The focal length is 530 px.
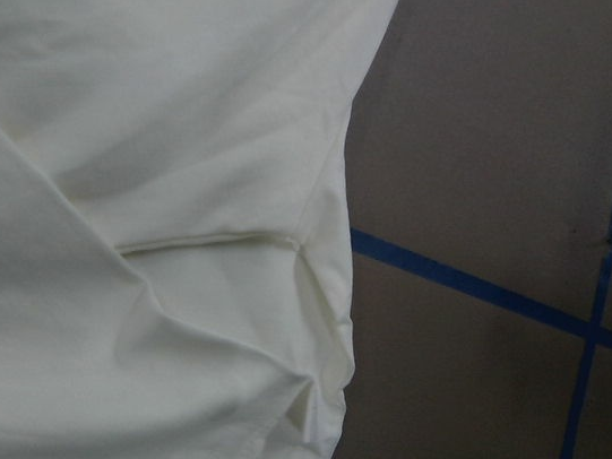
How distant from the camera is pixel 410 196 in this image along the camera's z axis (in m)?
0.253

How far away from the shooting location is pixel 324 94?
0.736ft

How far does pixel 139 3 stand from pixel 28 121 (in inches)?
2.38

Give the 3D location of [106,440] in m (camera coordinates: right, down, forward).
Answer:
(-0.069, 0.073, 0.184)

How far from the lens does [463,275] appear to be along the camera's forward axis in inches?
10.47

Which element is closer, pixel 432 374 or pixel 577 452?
pixel 432 374

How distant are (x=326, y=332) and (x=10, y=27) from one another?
16.3cm

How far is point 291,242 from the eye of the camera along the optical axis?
217mm

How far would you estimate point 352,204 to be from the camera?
23.9 centimetres

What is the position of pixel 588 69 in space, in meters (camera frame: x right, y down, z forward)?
(0.169, -0.096, 0.311)

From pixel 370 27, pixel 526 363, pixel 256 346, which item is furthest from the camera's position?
pixel 526 363

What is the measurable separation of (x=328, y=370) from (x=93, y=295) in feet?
0.325

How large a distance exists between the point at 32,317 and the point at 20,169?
50mm

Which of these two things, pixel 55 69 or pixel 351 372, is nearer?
pixel 55 69

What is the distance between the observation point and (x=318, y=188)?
219 millimetres

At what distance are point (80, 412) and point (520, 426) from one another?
22.0cm

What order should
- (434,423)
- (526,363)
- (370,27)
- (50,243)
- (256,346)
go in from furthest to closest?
(526,363) → (434,423) → (370,27) → (256,346) → (50,243)

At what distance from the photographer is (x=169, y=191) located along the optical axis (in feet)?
0.649

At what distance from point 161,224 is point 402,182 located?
0.379ft

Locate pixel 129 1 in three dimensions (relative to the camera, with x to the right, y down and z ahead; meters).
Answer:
(-0.066, -0.085, 0.195)

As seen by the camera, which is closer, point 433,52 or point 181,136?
point 181,136

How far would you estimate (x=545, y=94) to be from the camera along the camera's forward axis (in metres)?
0.295

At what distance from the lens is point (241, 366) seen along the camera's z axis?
0.198 meters
